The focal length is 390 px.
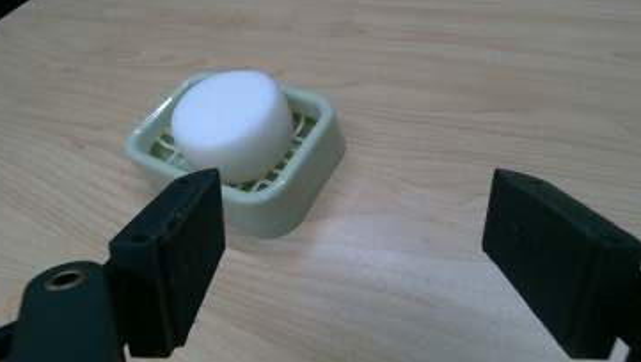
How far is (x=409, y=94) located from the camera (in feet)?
0.862

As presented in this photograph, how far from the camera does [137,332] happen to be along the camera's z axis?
0.226 feet

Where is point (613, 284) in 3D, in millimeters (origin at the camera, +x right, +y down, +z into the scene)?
(50, 18, 66)

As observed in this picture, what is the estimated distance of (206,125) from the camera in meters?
0.202

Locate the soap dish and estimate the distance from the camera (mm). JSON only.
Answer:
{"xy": [302, 194], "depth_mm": 210}

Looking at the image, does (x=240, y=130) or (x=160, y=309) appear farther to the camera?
(x=240, y=130)

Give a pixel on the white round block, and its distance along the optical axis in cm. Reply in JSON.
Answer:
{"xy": [231, 121], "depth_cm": 20.0}

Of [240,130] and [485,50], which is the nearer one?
[240,130]

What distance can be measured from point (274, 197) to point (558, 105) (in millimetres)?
180

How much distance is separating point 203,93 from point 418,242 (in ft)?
0.468

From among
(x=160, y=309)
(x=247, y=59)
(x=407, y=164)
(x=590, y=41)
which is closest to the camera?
(x=160, y=309)

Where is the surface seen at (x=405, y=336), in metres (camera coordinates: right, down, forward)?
(0.038, 0.069, 0.171)

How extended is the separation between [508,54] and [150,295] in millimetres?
279

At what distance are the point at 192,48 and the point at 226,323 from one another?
0.266 meters

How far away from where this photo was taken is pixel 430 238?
196mm

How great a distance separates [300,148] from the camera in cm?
20.6

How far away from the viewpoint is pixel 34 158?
30.6 centimetres

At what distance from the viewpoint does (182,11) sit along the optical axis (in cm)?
40.8

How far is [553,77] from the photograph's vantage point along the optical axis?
24.6 centimetres
